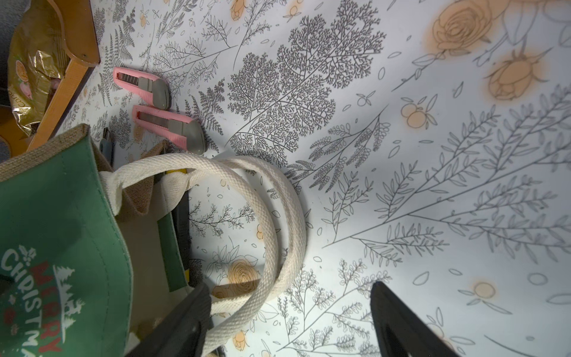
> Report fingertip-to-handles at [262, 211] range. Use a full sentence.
The handles at [262, 211] lie roughly 8.1 cm from the fingertips.
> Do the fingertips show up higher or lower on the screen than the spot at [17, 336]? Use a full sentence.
The fingertips are higher in the image.
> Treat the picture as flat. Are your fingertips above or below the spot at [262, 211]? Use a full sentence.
The fingertips appear below the spot at [262, 211] in the picture.
